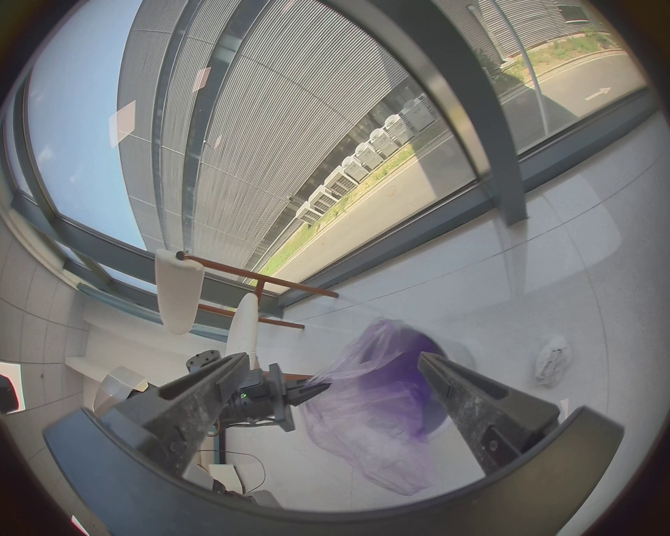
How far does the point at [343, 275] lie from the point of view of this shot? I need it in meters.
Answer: Depth: 0.819 meters.
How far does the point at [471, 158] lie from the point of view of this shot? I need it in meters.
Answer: Depth: 0.342 meters.
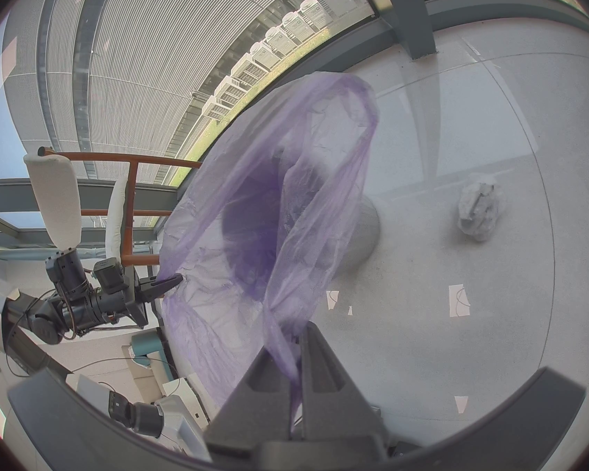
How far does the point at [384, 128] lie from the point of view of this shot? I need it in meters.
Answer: Depth: 0.319 meters.
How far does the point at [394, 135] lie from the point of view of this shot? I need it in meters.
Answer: Depth: 0.306 meters.
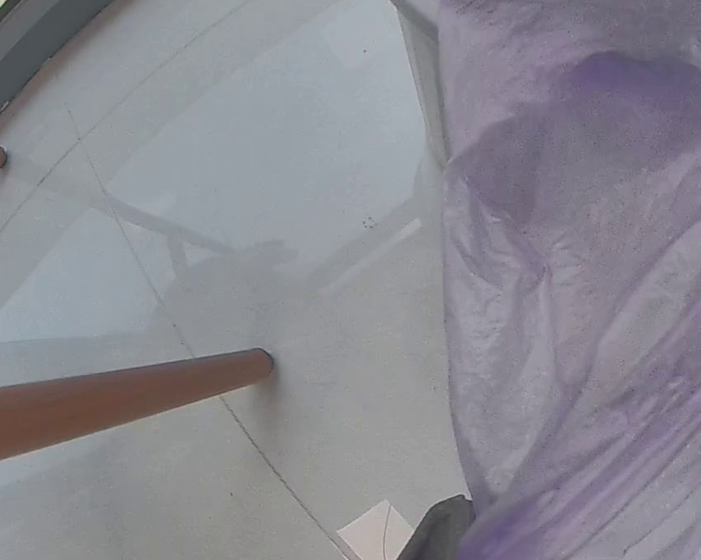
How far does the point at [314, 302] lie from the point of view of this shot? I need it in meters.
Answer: Depth: 0.354 meters.
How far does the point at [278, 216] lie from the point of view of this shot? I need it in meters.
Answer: Depth: 0.365 meters.
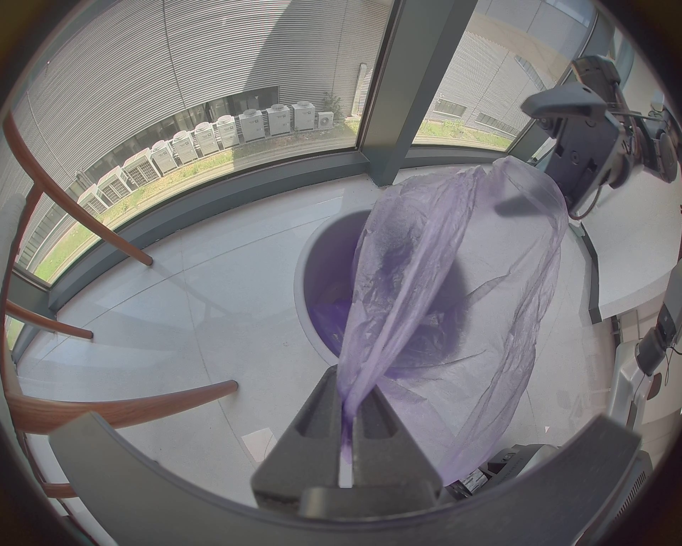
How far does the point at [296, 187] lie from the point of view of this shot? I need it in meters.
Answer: Depth: 0.521 meters.
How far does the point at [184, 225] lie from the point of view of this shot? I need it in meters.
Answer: Depth: 0.410 meters.
